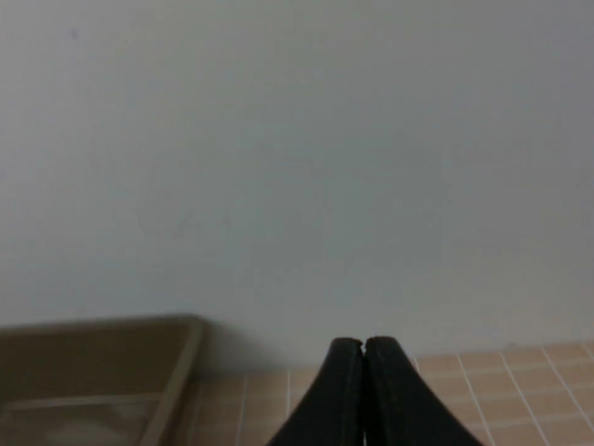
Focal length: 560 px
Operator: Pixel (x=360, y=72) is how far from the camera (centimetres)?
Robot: Roughly 44.6 centimetres.
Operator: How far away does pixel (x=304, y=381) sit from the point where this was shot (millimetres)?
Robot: Roughly 591 millimetres.
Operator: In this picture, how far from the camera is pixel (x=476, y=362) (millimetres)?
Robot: Maybe 588 millimetres.
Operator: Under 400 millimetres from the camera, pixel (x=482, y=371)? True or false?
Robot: False.
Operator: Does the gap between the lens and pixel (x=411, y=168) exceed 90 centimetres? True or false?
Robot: False.
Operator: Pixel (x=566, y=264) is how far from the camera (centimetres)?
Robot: Around 52.8 centimetres.
